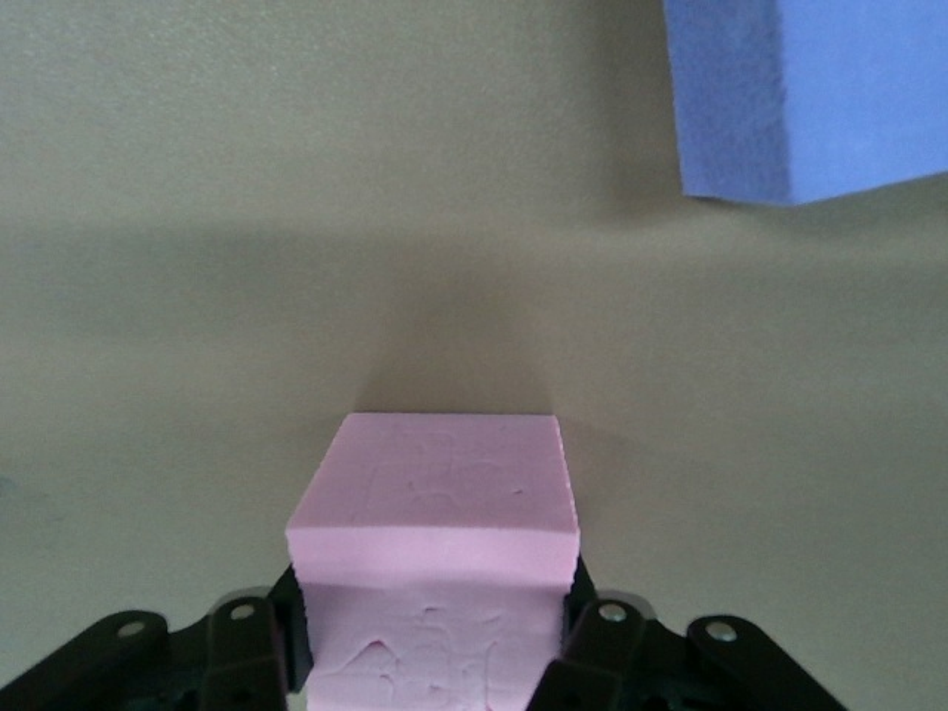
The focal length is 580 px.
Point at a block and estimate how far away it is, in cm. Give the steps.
Pixel: (433, 532)
Opposite edges: (292, 562), (575, 562)
Size in the image = 575 - 292 = 283 px
True size ≈ 5.8 cm
Depth = focal length · true size / size in the image = 580 · 5.8 / 283 = 11.9 cm
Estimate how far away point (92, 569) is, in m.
0.193
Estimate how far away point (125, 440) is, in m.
0.177
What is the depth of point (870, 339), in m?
0.158
